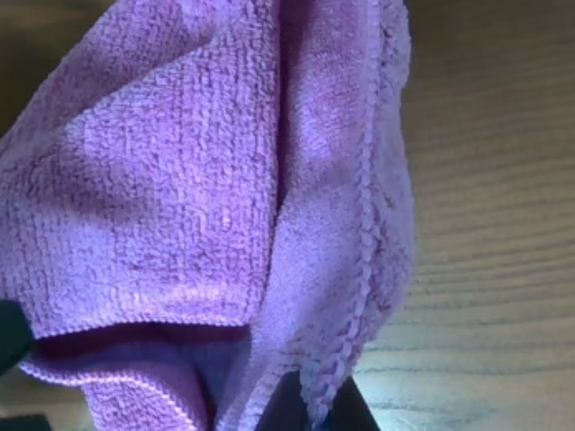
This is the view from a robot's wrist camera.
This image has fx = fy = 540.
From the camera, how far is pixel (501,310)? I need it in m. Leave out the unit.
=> 0.20
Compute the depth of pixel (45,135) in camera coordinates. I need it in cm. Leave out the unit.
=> 17
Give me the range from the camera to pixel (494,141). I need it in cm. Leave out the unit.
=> 20
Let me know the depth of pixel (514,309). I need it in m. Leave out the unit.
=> 0.20
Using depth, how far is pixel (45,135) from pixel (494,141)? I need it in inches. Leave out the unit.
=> 6
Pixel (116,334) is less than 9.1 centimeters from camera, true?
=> No
